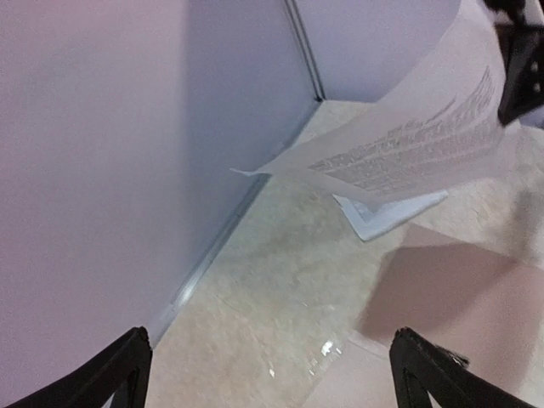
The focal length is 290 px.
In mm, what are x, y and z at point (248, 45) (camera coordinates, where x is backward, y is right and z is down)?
(-639, -52, -376)

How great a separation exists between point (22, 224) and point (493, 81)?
57.8 cm

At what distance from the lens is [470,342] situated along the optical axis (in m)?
0.344

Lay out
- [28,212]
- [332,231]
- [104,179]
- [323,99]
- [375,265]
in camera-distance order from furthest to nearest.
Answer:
[323,99] > [332,231] > [375,265] > [104,179] > [28,212]

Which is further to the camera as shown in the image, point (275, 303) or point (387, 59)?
point (387, 59)

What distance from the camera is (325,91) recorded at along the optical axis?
0.922 m

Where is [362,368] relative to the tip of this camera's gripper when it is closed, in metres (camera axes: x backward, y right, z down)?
(-0.297, 0.146, 0.215)

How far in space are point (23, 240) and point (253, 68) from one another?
617 mm

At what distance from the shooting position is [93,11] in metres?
0.341

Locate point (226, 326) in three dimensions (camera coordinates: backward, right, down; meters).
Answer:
(-0.519, -0.084, 0.246)

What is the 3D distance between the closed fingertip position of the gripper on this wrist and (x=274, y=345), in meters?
0.426

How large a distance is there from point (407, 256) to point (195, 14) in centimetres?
63.3

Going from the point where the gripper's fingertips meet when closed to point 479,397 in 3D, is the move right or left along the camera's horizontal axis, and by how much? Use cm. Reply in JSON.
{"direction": "right", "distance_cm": 5.1}

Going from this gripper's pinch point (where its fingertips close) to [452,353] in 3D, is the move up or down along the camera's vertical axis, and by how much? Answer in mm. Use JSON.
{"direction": "down", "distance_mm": 188}

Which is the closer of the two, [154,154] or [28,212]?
[28,212]

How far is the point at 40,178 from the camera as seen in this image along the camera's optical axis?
0.343 meters

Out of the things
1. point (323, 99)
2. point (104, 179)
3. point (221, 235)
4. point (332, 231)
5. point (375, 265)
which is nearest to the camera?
point (104, 179)

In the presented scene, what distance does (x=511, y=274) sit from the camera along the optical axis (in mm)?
377

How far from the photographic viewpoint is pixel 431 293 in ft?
1.393

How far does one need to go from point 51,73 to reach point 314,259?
56.5 centimetres

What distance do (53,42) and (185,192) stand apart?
0.386 metres

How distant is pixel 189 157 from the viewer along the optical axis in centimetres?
57.7

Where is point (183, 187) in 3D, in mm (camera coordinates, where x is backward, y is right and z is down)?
(-577, -178, -25)

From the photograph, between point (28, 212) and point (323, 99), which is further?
point (323, 99)

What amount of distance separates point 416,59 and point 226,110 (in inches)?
20.73

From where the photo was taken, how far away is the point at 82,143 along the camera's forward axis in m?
0.390

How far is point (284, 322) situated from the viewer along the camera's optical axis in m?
0.489
